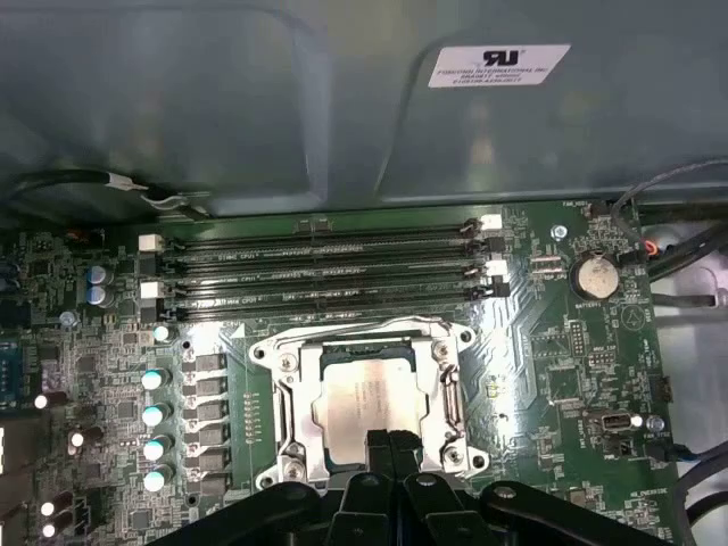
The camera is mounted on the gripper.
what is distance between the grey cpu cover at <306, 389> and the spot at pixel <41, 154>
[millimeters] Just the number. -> 128
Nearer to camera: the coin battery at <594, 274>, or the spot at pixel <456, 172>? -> spot at pixel <456, 172>
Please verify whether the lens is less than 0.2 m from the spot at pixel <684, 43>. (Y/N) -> Y
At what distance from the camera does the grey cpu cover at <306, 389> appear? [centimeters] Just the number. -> 19.5
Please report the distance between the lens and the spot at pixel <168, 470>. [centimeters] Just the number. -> 19.1
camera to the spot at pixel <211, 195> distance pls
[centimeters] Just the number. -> 19.2
